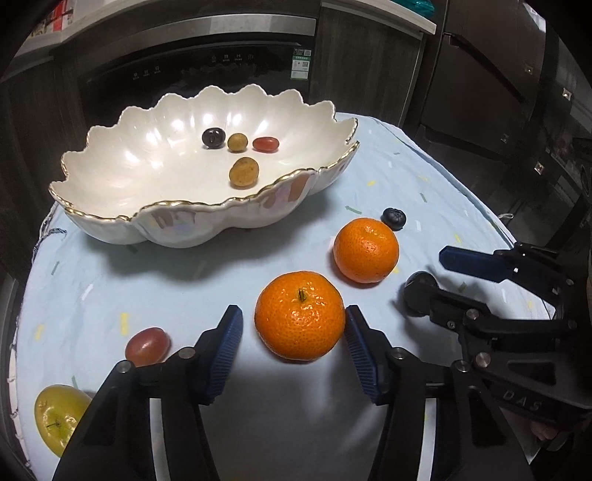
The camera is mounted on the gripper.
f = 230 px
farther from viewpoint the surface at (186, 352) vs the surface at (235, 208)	the surface at (235, 208)
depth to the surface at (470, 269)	12.3 cm
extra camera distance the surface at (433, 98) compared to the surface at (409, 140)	10.7 cm
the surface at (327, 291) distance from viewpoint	10.6 cm
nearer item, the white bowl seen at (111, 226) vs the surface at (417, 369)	the surface at (417, 369)
